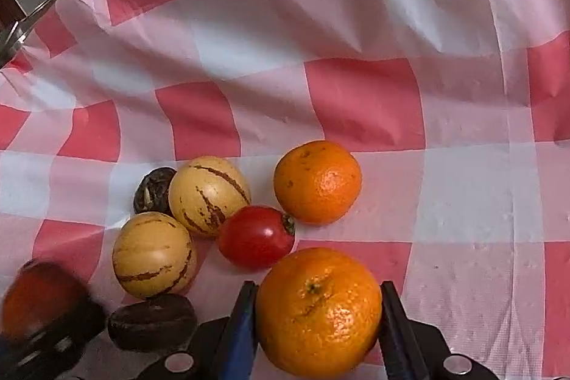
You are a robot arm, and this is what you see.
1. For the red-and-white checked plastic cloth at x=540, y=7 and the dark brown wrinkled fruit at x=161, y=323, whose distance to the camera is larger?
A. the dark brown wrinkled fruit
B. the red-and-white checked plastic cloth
A
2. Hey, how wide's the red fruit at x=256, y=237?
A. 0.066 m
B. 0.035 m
B
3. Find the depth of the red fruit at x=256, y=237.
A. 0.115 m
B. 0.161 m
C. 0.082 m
B
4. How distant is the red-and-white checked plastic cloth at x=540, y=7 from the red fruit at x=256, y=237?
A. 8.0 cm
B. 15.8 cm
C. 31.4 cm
B
